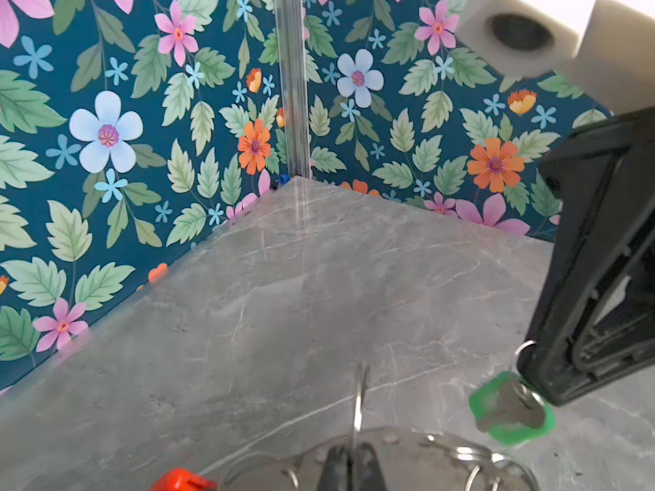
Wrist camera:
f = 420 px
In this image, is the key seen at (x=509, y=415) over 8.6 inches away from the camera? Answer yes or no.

no

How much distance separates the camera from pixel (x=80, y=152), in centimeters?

48.0 centimeters

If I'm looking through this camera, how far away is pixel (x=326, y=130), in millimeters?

789 millimeters

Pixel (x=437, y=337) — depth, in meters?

0.486 meters

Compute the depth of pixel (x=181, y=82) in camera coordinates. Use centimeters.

56.2 centimeters

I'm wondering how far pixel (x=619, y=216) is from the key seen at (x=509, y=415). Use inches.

2.7 inches

